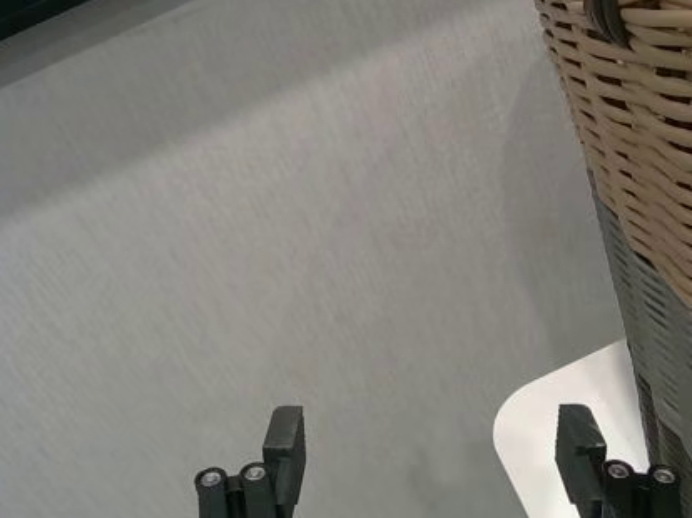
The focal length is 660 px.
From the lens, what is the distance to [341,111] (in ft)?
1.751

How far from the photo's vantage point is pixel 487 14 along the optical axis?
0.512 m

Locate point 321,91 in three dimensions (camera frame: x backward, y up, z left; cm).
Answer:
(-52.4, 13.5, 1.9)

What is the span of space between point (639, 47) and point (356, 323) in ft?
1.519

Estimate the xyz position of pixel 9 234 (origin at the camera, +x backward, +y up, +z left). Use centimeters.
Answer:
(-54.5, 2.0, 27.1)

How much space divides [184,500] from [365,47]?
1.633 feet

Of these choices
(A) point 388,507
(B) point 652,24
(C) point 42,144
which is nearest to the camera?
(B) point 652,24

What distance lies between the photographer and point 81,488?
68.0 cm

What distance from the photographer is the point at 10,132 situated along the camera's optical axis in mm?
507

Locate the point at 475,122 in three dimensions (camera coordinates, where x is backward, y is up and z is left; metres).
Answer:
(-0.554, 0.117, -0.112)

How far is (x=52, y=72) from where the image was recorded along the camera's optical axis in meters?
0.491

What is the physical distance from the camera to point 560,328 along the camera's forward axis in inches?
26.13

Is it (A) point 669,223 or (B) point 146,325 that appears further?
(B) point 146,325

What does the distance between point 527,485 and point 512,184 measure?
259 mm

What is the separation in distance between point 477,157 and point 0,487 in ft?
1.814

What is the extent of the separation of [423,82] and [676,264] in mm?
333

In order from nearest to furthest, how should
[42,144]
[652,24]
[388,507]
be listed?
1. [652,24]
2. [42,144]
3. [388,507]

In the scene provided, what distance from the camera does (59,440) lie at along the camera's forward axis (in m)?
0.648

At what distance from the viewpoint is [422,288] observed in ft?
2.057

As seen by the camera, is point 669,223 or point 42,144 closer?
point 669,223

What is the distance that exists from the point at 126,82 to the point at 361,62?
181mm

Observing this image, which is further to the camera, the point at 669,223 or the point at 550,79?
the point at 550,79

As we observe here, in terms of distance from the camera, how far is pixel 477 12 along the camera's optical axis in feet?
1.675
